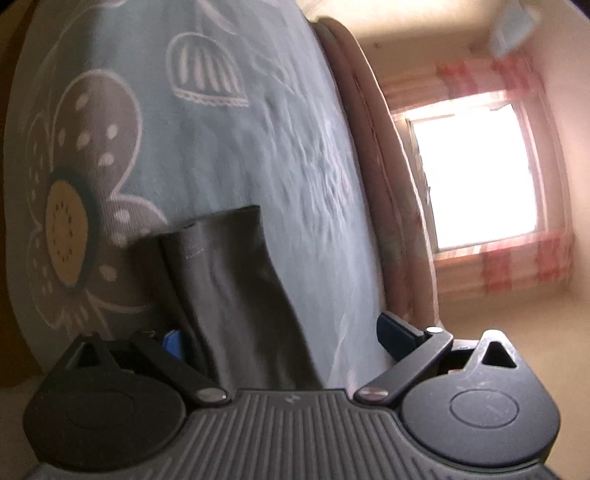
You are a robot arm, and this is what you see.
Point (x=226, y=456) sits 1.6 in from the camera.
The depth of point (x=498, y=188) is 84.8 in.
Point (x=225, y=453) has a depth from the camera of 1.6 in.
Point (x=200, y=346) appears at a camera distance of 4.7 in.
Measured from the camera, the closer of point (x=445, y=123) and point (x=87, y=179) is point (x=87, y=179).
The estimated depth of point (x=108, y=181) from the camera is 4.0 in.
